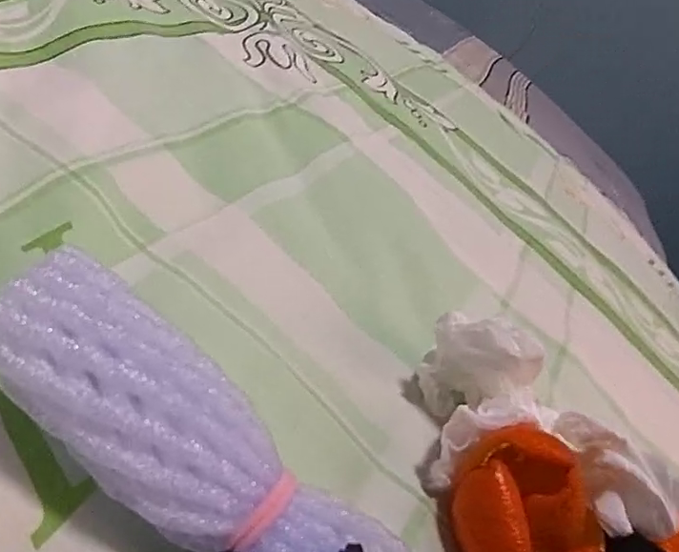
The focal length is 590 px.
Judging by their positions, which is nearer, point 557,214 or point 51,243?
point 51,243

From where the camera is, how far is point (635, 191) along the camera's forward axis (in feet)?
4.647

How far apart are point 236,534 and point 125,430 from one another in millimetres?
31

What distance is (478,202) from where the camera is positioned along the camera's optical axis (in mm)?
407

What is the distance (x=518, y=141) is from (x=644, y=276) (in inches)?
7.18

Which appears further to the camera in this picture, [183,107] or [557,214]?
[557,214]

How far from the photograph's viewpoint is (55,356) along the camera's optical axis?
0.107 meters

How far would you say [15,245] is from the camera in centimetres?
16.4

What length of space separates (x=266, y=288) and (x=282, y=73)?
0.215 metres

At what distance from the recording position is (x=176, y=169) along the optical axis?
0.239 m

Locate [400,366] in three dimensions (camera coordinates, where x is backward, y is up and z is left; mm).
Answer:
(-228, -35, -24)

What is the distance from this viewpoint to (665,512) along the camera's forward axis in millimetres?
176

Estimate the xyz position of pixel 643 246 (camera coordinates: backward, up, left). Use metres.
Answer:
(-0.622, 0.053, -0.351)

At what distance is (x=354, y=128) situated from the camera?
1.226 ft

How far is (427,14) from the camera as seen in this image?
1.325 metres

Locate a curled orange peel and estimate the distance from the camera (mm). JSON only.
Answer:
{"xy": [524, 512], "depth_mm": 165}

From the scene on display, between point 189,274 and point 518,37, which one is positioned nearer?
point 189,274

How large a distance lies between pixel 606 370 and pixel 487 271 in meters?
0.101

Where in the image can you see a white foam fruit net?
(133,407)
